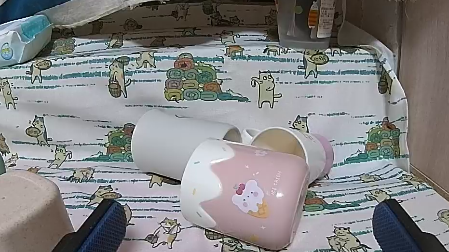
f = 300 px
In a mirror-image copy of this photo, is the white cup seen at [158, 127] to the right or left of the pink cup seen at [246, 193]?
right
Sweeping your eyes across this photo in one direction, from which side, right or left, should you start so that the white cup seen at [158, 127] is seen before the pink cup seen at [246, 193]?
left
